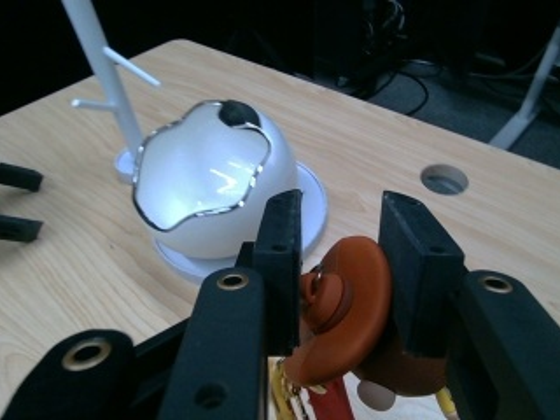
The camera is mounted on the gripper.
- What's the distance from my viewpoint to the small brown-orange figure charm at (x=343, y=303)? Measure in centimetres. Number only.
= 9.5
- Less than 80 centimetres between the lens and the dome at (x=205, y=175)? Answer yes or no.
= yes
- Which is further off, the surface at (x=280, y=303) or the surface at (x=417, y=125)?
= surface at (x=417, y=125)
- Is the surface at (x=83, y=366) nearer than 9 centimetres to the camera or not? Answer yes or no.
= yes
- What's the depth of the surface at (x=497, y=287) in this frame? Measure in centimetres. Number only.
= 7.0
- Which is nearer to us in this shot, the surface at (x=359, y=315) or the surface at (x=249, y=48)?
= surface at (x=359, y=315)
